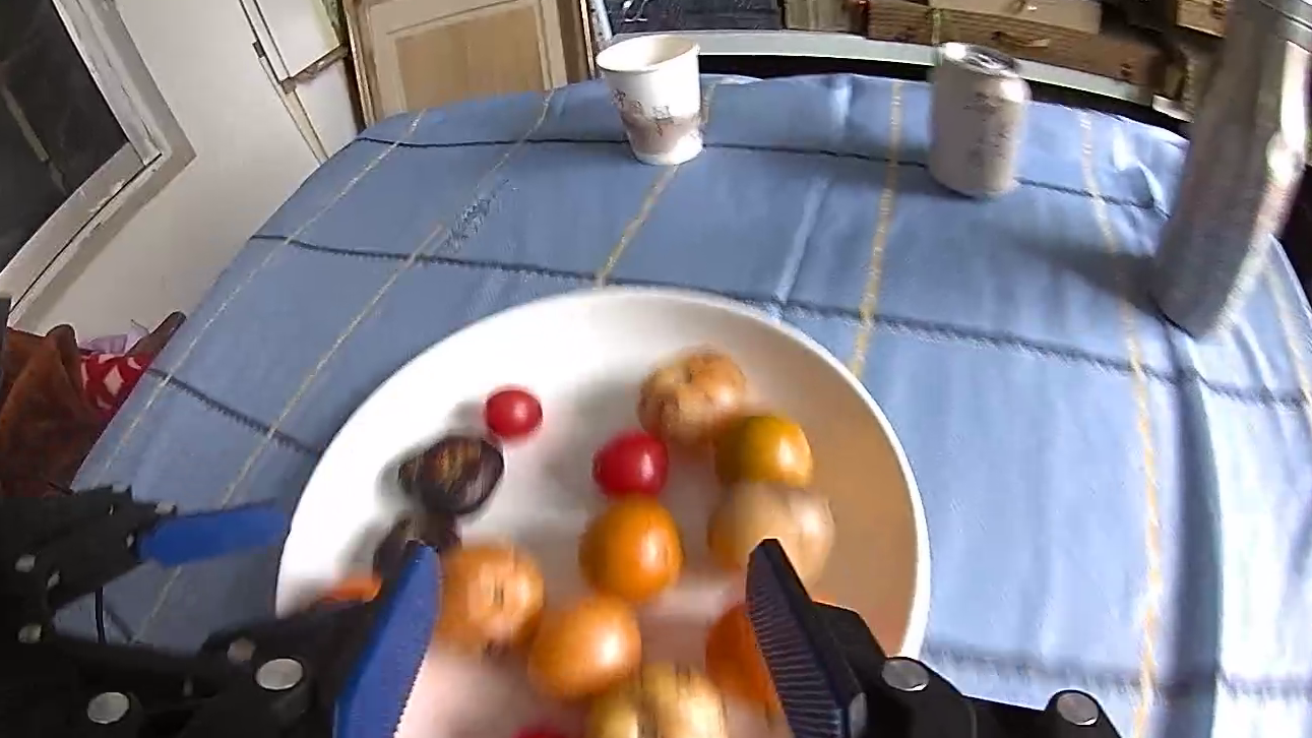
depth of the plate
(in cm) Leave out the unit.

30.4

What width must the gripper clear to close on the dark brown fruit near (453,473), in cm? Leave out the unit.

4.0

How far off is the glossy red tomato near (510,409) from whoever took this picture, in cm? Leave out the unit.

27.7

need distance the dark brown fruit near (453,473) to the glossy red tomato near (510,409)
(in cm) Leave out the unit.

3.9

